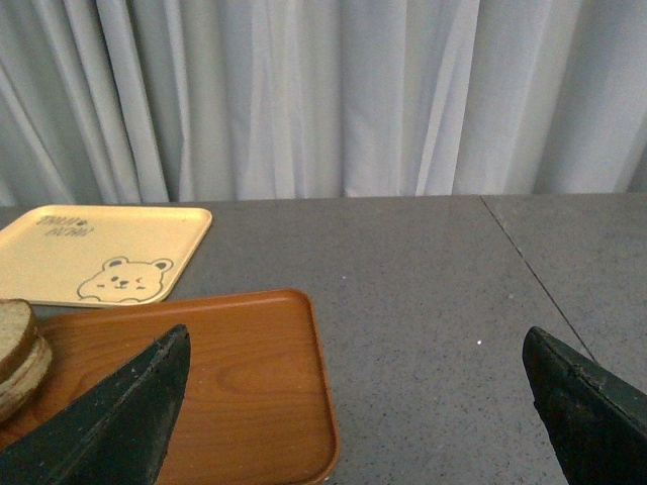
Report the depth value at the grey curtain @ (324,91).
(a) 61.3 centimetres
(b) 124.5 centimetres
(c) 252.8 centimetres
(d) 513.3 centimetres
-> a
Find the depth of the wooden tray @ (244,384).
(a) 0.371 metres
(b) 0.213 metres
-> a
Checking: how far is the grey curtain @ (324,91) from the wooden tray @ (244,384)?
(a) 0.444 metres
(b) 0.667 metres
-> a
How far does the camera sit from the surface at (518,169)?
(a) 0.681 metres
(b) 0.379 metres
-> a
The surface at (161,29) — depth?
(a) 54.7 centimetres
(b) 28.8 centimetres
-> a
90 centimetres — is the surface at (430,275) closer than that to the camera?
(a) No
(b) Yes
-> b
